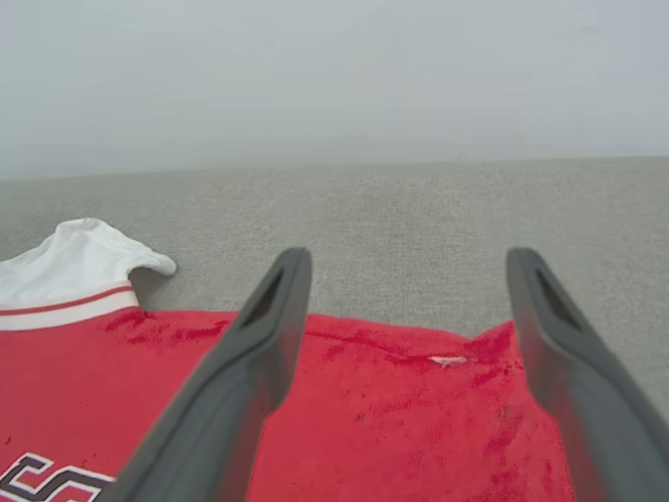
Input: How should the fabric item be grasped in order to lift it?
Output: Gently pinch a raised fold.
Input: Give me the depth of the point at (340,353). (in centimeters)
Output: 28.8
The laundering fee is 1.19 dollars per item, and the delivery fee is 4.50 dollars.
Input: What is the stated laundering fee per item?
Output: The laundering fee is 1.19 dollars per item.
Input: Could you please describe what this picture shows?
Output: A red and white garment lies on a grey surface in front of a pale background, with two grey gripper fingers extending into view.
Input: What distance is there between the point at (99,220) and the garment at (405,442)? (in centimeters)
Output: 35.5
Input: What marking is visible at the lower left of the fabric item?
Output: Part of some lettering with black and white outlines is visible there.
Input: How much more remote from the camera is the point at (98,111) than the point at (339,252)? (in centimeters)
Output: 36.0
